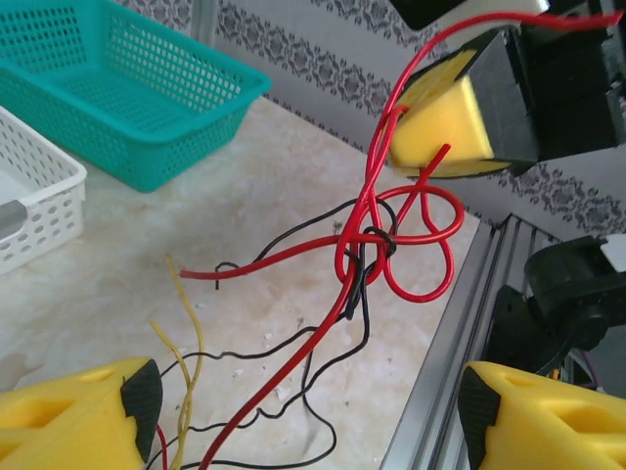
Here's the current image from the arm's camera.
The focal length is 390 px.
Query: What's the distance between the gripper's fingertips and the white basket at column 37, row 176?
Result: Around 42.4 centimetres
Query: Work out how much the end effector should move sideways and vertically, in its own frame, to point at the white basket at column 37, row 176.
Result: Left 28.3 centimetres; down 4.4 centimetres
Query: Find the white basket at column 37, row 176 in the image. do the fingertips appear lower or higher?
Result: Lower
